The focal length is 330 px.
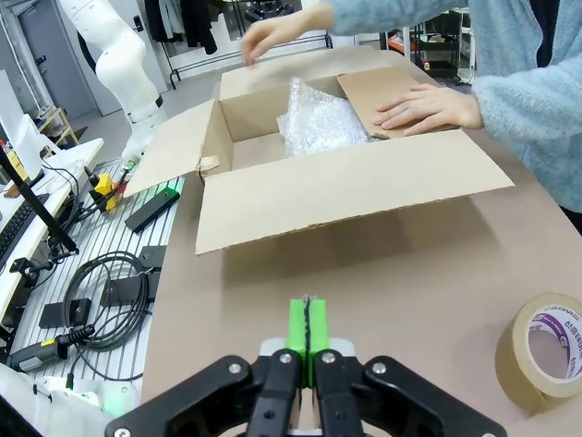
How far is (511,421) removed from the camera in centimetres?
21.8

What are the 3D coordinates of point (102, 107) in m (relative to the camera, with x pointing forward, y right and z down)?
(3.967, -2.671, -1.591)

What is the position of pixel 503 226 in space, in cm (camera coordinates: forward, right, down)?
(38.4, 28.9, 0.9)

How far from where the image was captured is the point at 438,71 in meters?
2.621

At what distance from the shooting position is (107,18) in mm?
618

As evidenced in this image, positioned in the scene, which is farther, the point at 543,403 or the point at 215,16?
the point at 215,16

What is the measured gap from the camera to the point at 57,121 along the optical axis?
9.377 ft

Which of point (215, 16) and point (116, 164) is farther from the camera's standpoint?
point (215, 16)

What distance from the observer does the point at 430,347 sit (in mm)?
297

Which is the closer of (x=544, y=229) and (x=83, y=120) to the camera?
(x=544, y=229)

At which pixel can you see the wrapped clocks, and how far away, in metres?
(319, 121), 0.505 metres

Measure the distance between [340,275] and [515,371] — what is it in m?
0.225

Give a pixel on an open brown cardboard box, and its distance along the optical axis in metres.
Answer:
(345, 188), 0.335 metres

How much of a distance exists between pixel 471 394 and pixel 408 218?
0.244m

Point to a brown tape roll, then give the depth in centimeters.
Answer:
(547,351), 25.4 centimeters

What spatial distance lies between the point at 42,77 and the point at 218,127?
5.303m

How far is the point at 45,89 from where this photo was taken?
373.5cm

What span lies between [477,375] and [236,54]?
4350 millimetres

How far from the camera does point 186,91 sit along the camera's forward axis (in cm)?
366.4

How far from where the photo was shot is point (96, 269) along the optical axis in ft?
2.205
